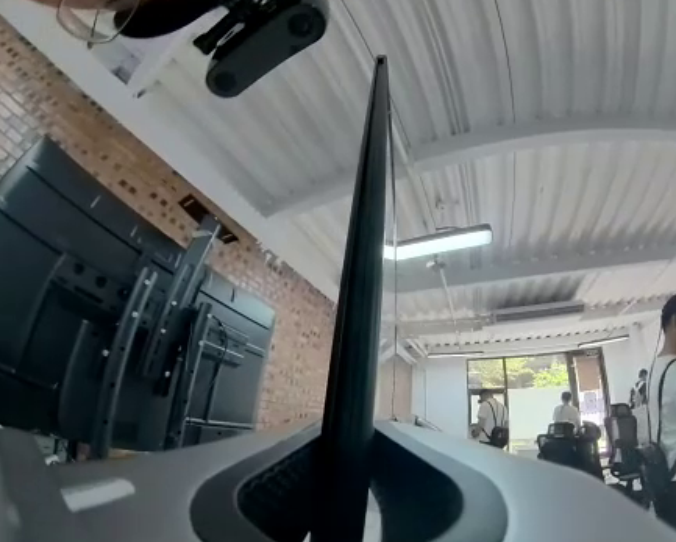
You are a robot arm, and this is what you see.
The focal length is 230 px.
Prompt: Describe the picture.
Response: A tilted wide-angle view of a room with a brick wall, the backs of large dark screens, a white corrugated ceiling, and people and chairs near bright windows.

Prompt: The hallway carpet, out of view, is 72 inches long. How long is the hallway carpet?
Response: 72 inches

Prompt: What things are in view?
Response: Screens, brick wall, ceiling light, chairs, people, windows

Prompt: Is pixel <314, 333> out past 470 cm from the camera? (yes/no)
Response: No.

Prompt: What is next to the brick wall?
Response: Large dark screens on a stand

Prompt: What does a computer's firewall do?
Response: It filters network traffic to block unwanted connections.

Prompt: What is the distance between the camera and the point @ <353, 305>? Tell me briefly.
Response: Roughly 10 cm from the viewpoint.

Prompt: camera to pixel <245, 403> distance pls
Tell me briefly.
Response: Approximately 81 cm.

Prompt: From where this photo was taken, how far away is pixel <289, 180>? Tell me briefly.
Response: 179 cm or so.

